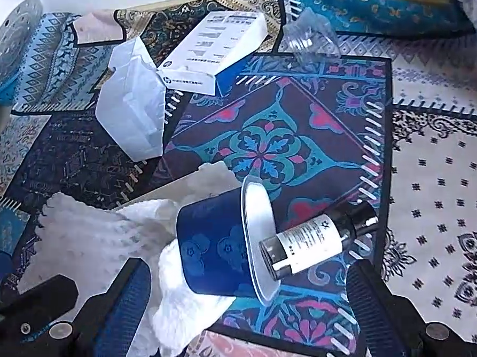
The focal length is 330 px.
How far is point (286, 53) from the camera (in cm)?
31.9
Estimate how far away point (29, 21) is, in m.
0.397
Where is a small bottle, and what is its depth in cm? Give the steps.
Pixel: (313, 242)
Endpoints: (311, 219), (330, 257)
Size in the image = √((330 - 311)² + (257 - 219)²) = 42 px
True size ≈ 2.5 cm
Depth = focal length · true size / size in the image = 330 · 2.5 / 42 = 19.6 cm
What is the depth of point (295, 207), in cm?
22.5
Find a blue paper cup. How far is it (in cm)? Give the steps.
Pixel: (221, 230)
Endpoints: (219, 194), (237, 296)
Size in the image = √((237 - 219)² + (296 - 194)²) = 104 px
True size ≈ 5.2 cm
Depth = focal length · true size / size in the image = 330 · 5.2 / 104 = 16.5 cm
